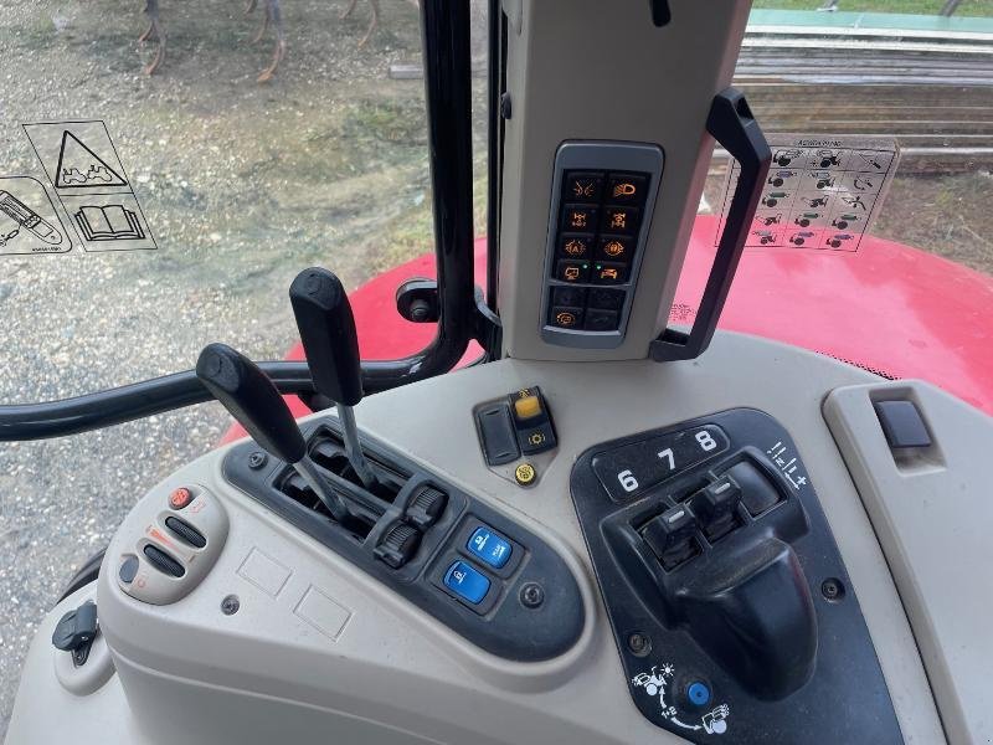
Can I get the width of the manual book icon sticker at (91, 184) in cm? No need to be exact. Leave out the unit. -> 6
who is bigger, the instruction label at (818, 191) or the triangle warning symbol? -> instruction label
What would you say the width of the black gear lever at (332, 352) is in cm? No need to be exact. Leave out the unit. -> 3
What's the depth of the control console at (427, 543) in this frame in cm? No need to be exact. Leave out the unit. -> 75
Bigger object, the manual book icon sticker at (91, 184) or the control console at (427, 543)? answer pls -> control console
